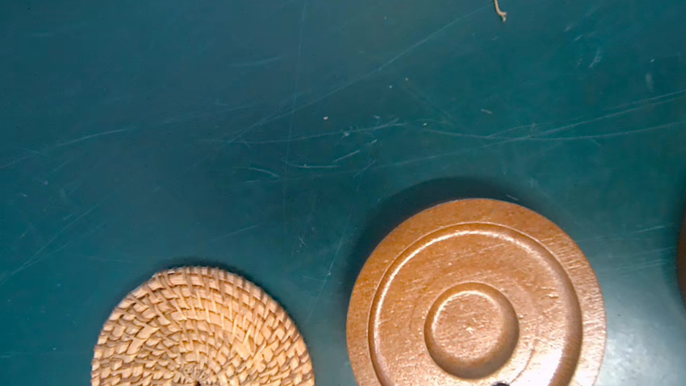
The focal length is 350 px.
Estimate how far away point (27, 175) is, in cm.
16.3
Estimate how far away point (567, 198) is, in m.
0.15
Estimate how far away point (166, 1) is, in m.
0.15
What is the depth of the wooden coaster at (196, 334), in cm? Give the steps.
True size ≈ 10.6 cm
Edge pixels: (93, 360), (313, 384)
Size in pixels = √((313 − 93)² + (384 − 360)²) = 221 px
Distance = focal length × true size / size in pixels = 350 × 10.6 / 221 = 16.8 cm
